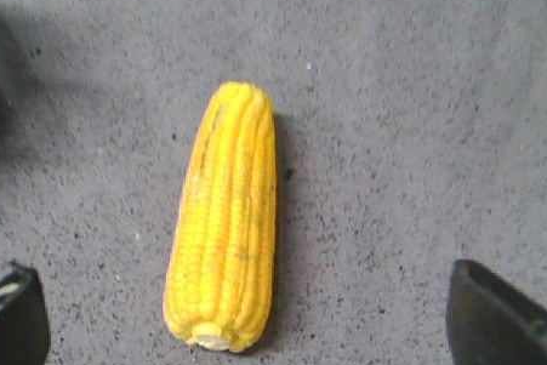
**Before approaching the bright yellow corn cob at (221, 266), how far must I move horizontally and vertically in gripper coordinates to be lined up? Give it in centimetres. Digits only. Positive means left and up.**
+0.9, -7.3

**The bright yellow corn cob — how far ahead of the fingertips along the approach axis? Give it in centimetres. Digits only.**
13.0

